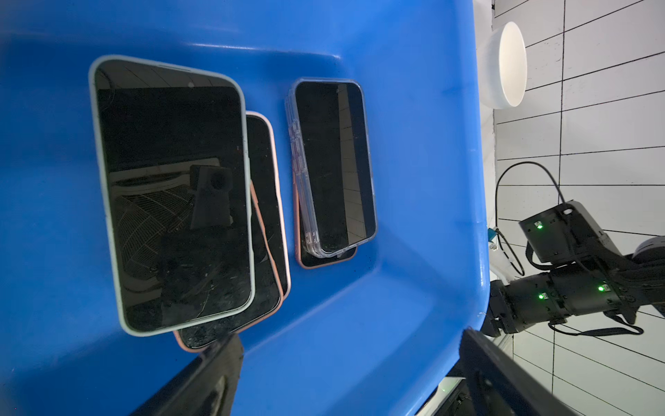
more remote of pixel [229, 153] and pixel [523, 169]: Pixel [523, 169]
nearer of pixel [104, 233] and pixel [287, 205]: Pixel [104, 233]
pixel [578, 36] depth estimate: 16.8 inches
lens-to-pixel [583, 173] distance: 17.9 inches
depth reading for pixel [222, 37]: 7.1 inches
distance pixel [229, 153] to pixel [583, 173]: 24.6 inches
